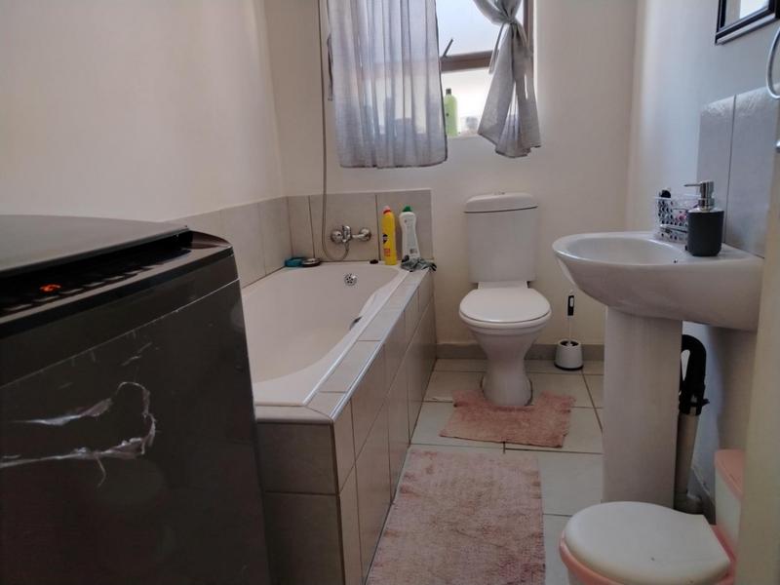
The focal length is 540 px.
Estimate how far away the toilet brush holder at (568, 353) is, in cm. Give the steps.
Edges: (568, 339), (568, 370)
Physical span ~ 15.4 cm
Span in pixels = 370 - 339 = 31 px
Distance from the camera = focal length * physical span / span in pixels = 540 * 15.4 / 31 = 268.3 cm
